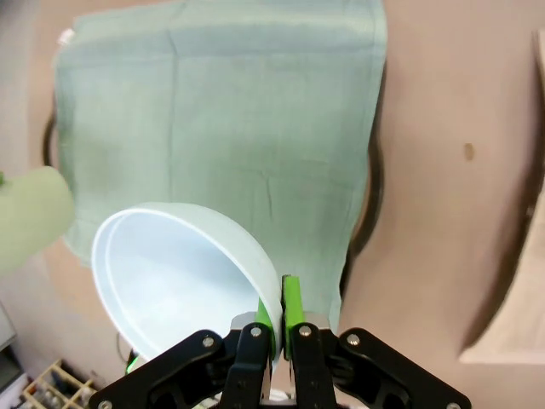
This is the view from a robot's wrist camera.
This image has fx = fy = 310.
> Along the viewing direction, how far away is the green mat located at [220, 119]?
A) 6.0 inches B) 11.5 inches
B
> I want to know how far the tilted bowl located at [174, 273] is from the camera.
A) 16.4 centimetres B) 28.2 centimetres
A
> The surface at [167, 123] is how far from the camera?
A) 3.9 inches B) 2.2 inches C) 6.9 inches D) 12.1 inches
D
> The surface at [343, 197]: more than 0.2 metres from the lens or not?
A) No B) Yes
B
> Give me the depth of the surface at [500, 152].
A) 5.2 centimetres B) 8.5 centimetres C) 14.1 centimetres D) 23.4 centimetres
D
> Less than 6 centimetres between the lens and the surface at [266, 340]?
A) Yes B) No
B
